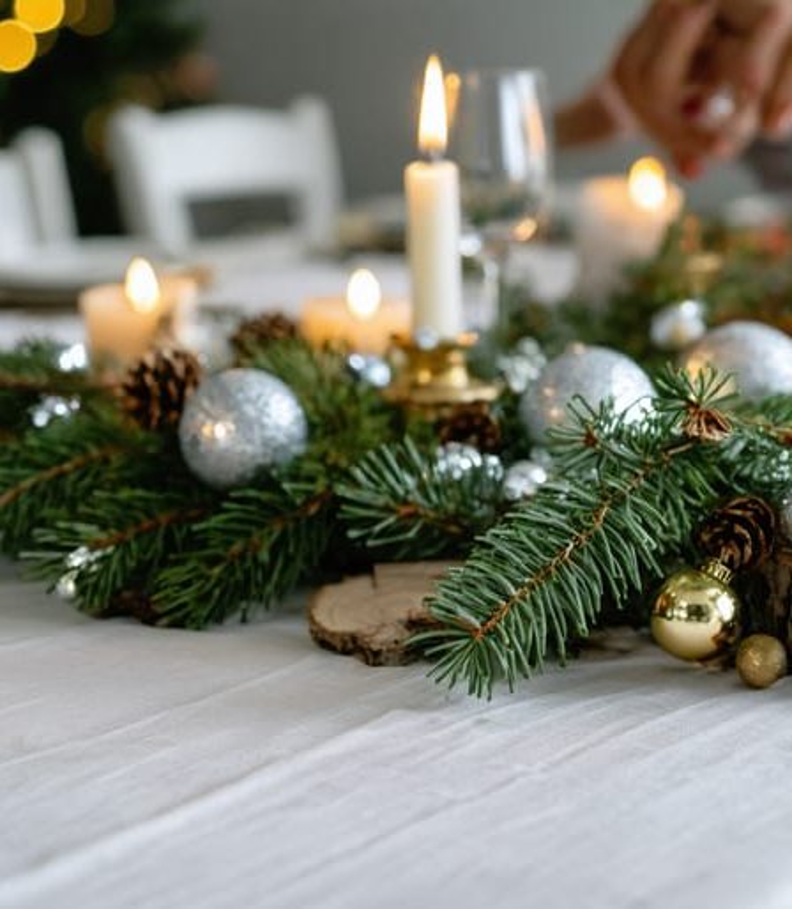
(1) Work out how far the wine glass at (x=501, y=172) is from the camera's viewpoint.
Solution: about 126.9 cm
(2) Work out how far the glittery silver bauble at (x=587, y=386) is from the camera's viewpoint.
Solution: about 97.0 cm
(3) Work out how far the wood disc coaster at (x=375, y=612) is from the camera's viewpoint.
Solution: about 90.2 cm
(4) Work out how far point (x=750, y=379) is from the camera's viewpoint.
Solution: about 101.1 cm
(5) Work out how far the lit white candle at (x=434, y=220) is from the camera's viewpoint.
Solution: about 104.5 cm
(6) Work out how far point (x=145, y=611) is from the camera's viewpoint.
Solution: about 93.9 cm
